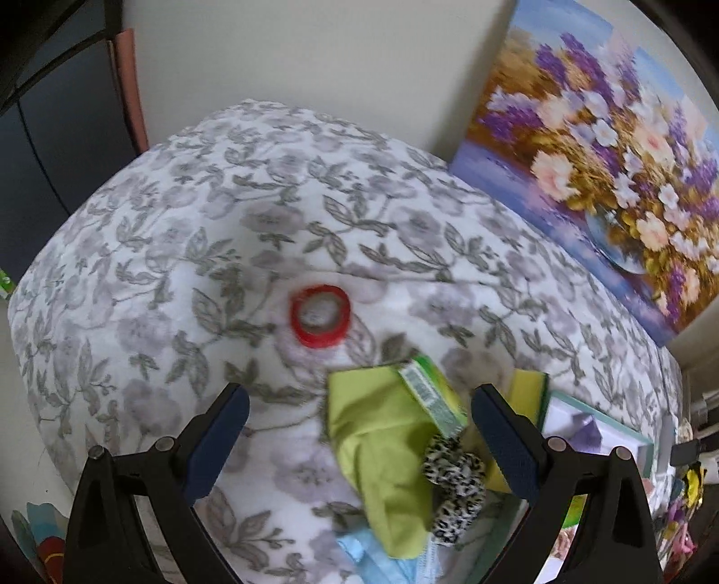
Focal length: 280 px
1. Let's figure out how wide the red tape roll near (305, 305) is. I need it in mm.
52mm
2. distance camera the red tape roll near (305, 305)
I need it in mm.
245mm
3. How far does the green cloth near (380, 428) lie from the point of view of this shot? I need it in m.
0.196m
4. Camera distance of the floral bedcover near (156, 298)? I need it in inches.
9.1in
